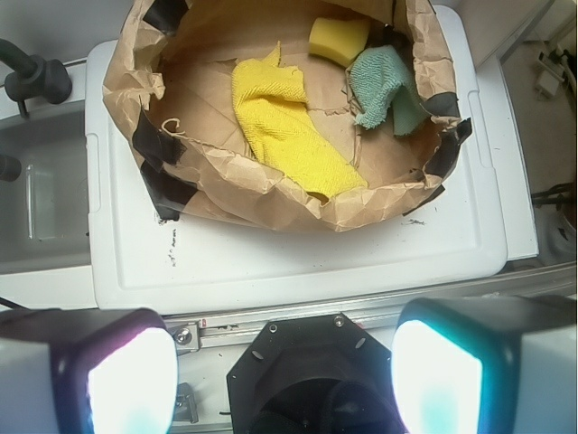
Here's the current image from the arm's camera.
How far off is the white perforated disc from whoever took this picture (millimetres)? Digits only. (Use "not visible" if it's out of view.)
not visible
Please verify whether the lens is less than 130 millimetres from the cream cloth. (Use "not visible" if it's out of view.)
not visible
